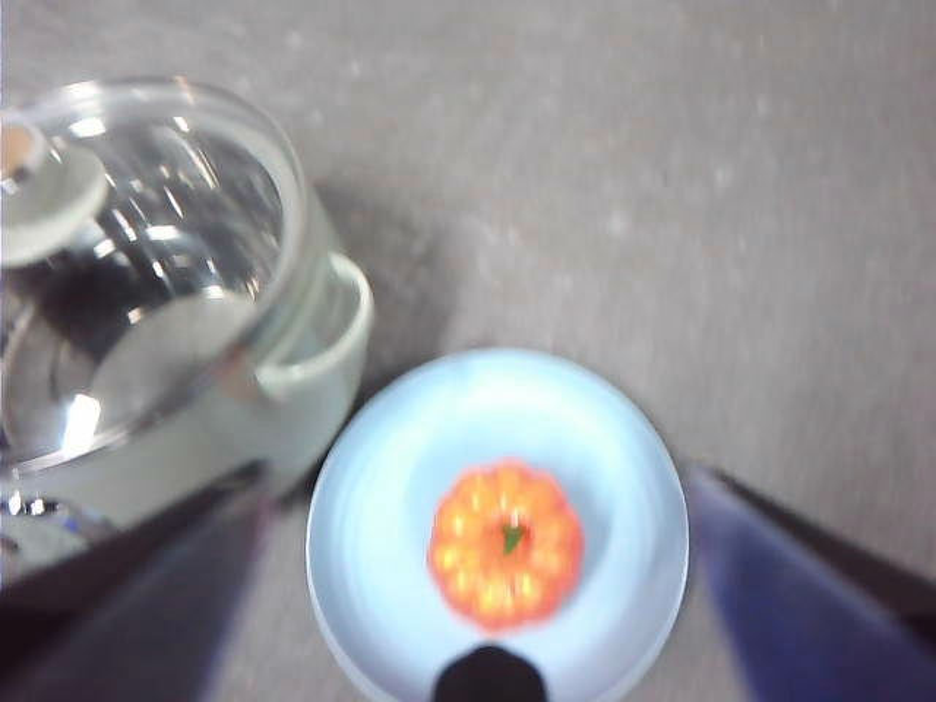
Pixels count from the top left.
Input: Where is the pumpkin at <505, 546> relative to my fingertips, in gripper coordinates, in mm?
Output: In the end effector's own frame, reaching the pumpkin at <505, 546> takes a move of 12 millimeters to the right, 125 millimeters down and 138 millimeters forward.
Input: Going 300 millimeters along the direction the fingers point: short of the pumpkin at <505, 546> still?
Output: no
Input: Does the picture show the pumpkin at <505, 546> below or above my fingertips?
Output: The pumpkin at <505, 546> appears below the fingertips in the picture.
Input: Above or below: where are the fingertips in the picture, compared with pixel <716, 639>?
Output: The fingertips appear above pixel <716, 639> in the picture.
